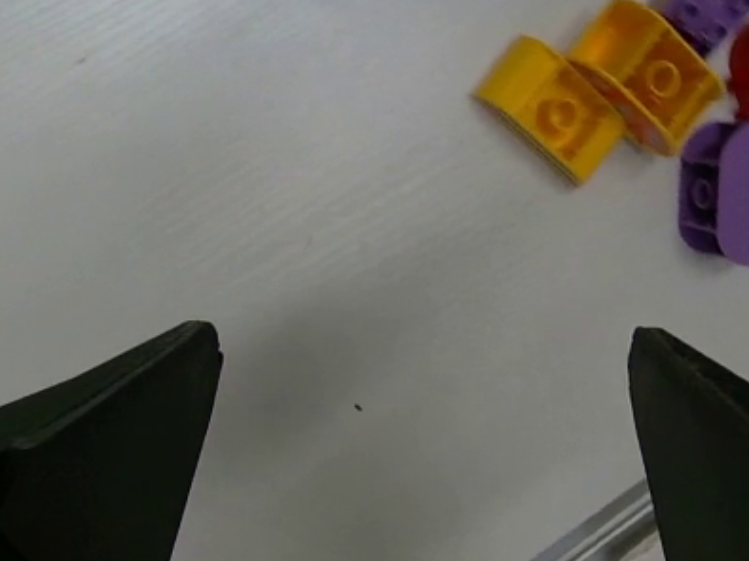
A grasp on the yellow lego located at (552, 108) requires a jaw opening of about 35mm.
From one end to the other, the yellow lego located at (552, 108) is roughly 60mm.
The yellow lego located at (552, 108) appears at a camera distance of 301mm.
